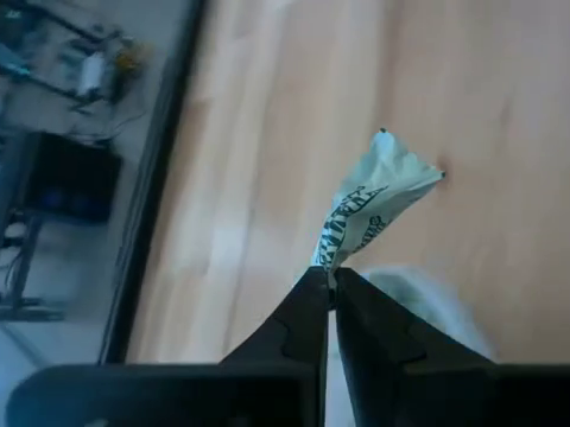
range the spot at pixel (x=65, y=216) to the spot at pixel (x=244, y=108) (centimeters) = 234.3
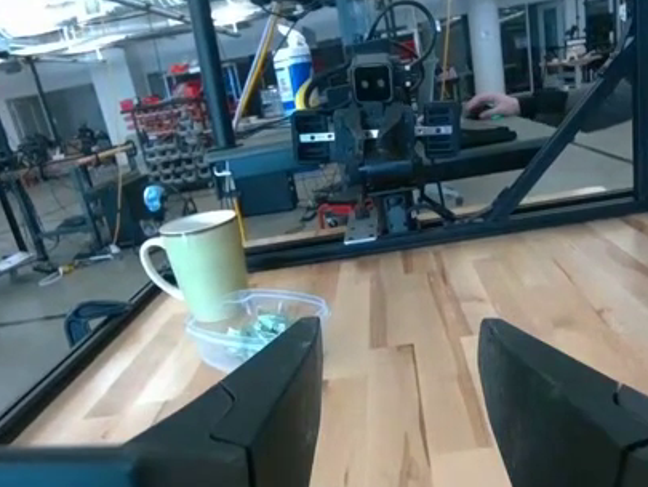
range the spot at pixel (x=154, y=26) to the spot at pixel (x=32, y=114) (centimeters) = 126.3
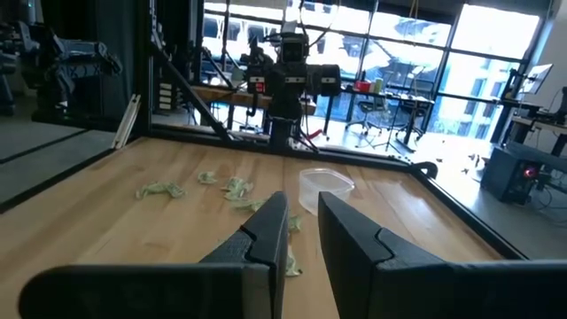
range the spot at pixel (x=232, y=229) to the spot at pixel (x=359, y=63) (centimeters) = 446.6
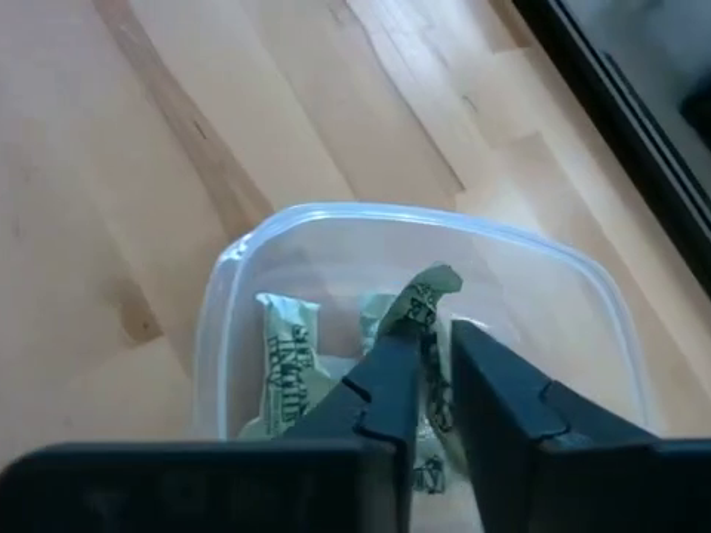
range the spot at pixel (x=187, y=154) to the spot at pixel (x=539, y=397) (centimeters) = 15.3
